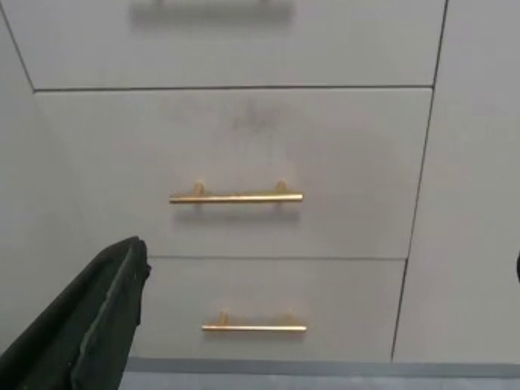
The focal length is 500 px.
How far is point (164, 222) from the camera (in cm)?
62.2
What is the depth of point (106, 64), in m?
0.48
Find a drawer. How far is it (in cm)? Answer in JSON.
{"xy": [112, 41], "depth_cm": 46.8}
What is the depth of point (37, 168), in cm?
57.4
